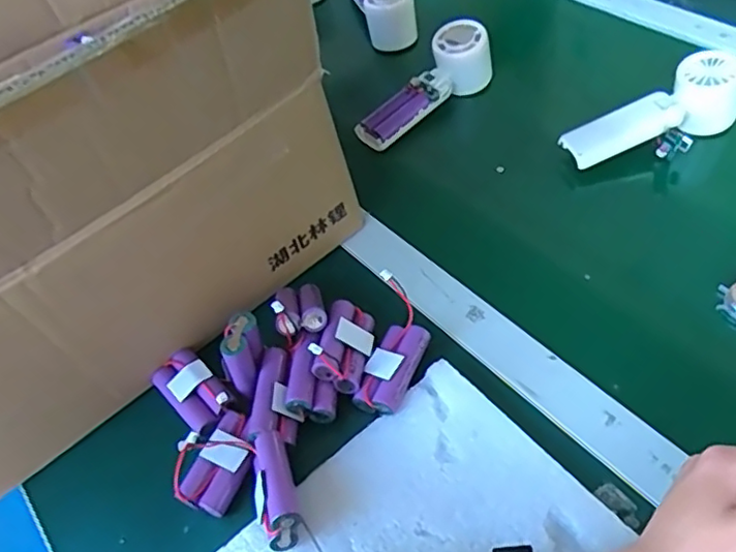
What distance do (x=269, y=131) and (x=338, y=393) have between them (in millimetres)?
186

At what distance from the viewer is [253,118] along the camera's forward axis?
0.401m

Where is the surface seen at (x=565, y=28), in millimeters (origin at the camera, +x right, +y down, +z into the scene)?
(288, -360, 894)

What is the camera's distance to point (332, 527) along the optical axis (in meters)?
0.387

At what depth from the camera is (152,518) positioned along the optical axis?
0.424 metres

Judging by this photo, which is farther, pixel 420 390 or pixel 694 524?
pixel 420 390

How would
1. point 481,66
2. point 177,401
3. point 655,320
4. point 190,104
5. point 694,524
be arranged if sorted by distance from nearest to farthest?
point 694,524 < point 190,104 < point 177,401 < point 481,66 < point 655,320

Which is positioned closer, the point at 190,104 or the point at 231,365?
the point at 190,104

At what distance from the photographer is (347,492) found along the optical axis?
15.73 inches

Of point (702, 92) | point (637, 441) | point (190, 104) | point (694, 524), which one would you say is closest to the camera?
point (694, 524)

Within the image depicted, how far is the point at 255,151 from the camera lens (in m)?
0.418

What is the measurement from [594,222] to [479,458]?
55.0 centimetres

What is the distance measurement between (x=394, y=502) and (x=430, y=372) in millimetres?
92

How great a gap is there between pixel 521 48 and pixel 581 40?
21.3 cm

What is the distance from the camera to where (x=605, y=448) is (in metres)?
0.400

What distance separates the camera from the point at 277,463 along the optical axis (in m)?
0.409

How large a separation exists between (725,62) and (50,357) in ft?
1.902

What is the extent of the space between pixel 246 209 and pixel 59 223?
4.92 inches

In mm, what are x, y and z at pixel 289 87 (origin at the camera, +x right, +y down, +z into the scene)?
(-50, -122, 406)

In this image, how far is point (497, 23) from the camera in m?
1.070

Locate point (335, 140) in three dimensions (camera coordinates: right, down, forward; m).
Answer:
(-0.024, -0.102, 0.470)

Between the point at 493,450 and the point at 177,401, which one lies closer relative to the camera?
the point at 493,450

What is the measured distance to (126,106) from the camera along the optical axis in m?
0.327
